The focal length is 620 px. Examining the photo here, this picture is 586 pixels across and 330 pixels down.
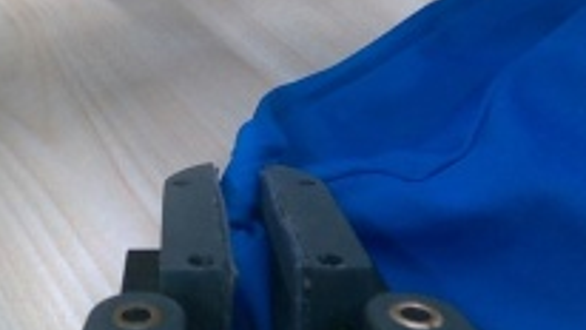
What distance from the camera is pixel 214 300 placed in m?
0.074

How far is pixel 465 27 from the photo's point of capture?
142 millimetres

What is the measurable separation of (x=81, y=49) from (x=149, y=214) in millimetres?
71

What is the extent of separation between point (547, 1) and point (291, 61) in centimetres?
7.0

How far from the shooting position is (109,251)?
150 millimetres

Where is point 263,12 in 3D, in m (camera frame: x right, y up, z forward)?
(-0.010, 0.050, 0.204)

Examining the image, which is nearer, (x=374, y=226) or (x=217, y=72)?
(x=374, y=226)

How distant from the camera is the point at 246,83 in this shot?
0.185 m

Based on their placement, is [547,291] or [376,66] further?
[376,66]

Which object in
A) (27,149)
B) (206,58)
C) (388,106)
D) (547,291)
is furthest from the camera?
(206,58)

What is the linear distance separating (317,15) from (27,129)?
0.320 feet

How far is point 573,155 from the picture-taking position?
120 millimetres

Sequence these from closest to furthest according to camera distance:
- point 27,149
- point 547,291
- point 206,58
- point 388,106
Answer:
point 547,291 < point 388,106 < point 27,149 < point 206,58

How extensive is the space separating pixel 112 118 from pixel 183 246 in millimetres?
110

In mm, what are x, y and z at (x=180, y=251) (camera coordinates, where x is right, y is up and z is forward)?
(-14, -11, 76)

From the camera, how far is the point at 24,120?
0.177 m

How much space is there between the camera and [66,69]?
190mm

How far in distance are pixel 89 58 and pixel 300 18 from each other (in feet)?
0.225

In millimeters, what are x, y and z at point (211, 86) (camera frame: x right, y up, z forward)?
(-25, 23, 184)

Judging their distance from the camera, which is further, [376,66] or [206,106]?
[206,106]

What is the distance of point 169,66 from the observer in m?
0.190

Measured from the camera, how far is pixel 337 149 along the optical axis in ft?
0.414

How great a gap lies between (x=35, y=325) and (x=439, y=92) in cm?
10.4
